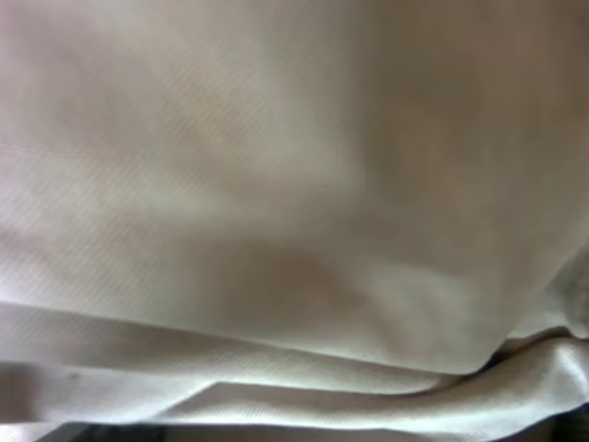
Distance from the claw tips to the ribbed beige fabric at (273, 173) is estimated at 5cm.
